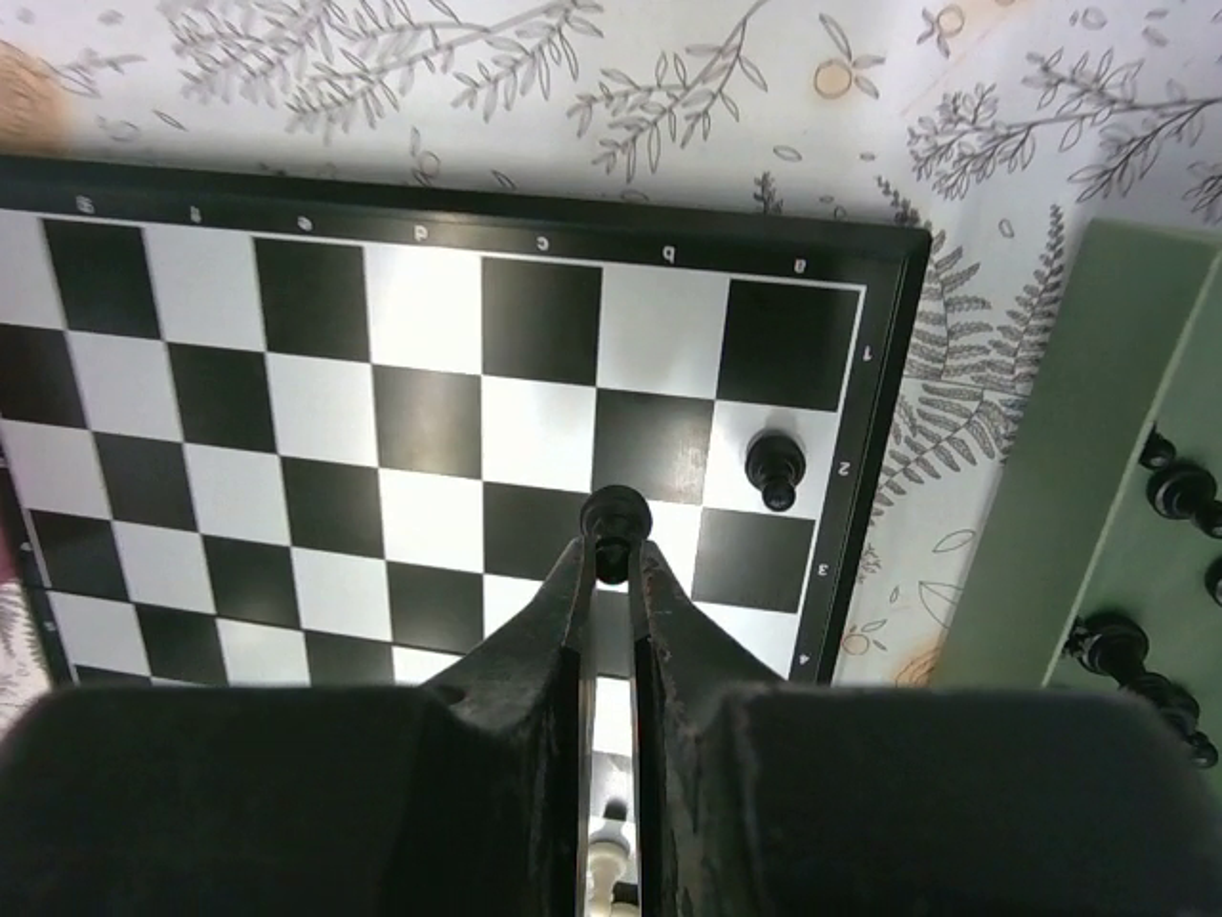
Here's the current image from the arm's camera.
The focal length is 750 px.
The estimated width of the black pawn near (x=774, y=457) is 0.015 m.
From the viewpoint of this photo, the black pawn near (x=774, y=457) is 0.194 m away.
